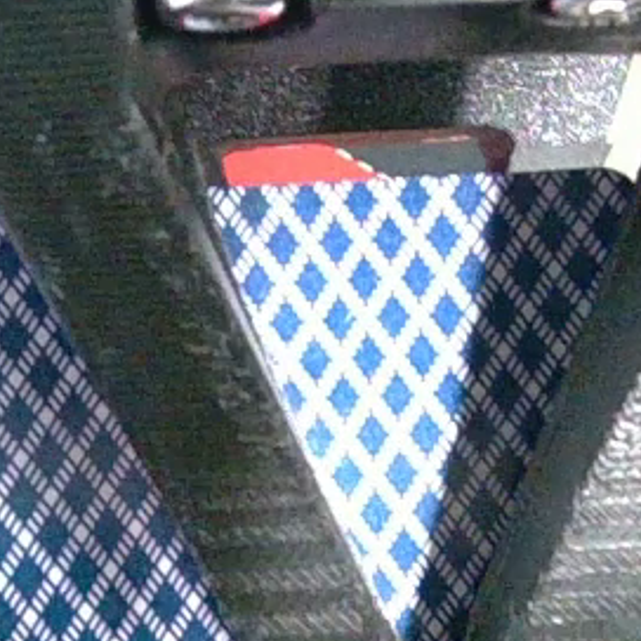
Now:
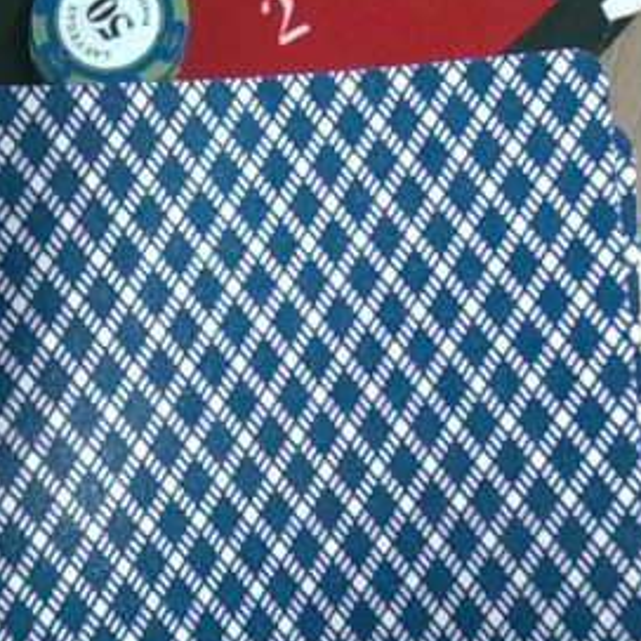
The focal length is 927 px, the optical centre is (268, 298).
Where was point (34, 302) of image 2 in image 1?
moved
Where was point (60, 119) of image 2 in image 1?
moved
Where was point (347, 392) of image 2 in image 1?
moved
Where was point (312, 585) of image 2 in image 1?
moved
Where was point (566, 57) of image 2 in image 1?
moved
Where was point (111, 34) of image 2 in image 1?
hidden
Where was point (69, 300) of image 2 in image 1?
moved
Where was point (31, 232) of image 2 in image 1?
moved
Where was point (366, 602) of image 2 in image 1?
moved
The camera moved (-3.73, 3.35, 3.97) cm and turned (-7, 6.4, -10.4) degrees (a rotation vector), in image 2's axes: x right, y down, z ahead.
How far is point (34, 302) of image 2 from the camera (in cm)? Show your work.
In image 1: it moved, so can't triangulate
Depth ≈ 7.0 cm
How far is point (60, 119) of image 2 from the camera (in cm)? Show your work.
In image 1: it moved, so can't triangulate
Depth ≈ 7.0 cm
